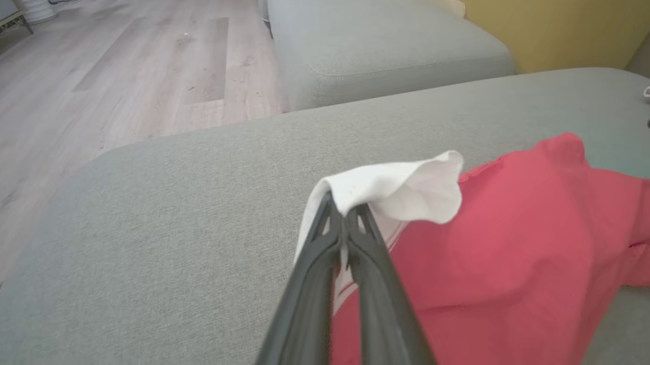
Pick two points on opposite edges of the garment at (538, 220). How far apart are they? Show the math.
Real span ~ 16.0 cm
Edges: (508, 154), (592, 335)
Span in the image = sqrt((592 - 508)**2 + (335 - 154)**2) = 200 px
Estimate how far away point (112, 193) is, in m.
0.313
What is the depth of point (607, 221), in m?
0.203
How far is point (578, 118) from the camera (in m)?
0.381
